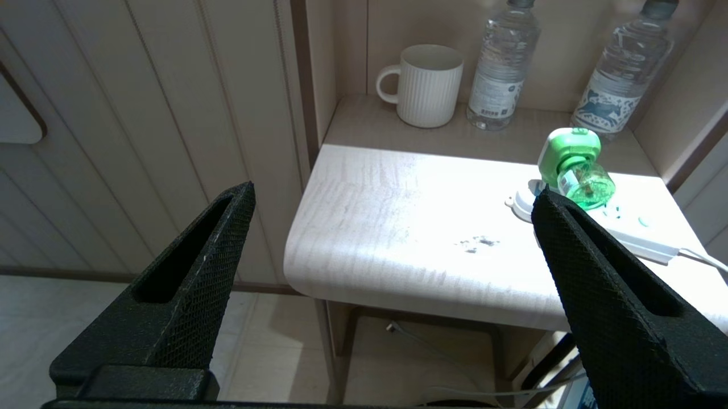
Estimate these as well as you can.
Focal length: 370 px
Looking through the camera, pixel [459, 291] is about 34 cm away.
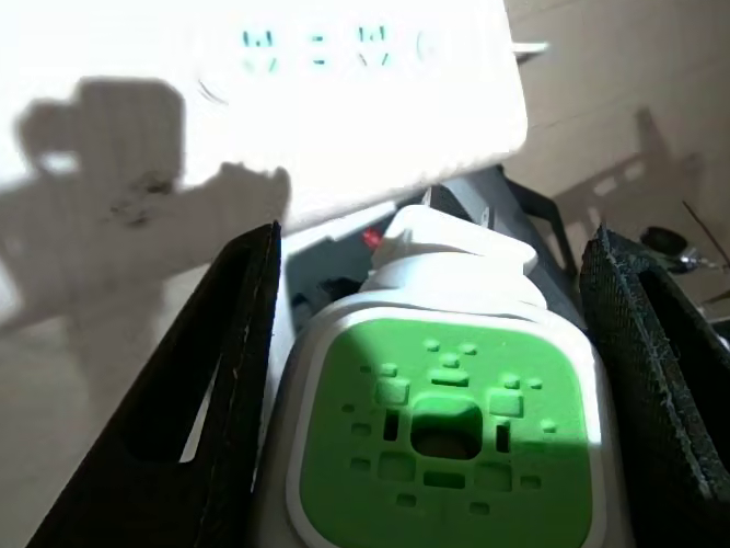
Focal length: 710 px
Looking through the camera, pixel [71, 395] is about 112 cm away.
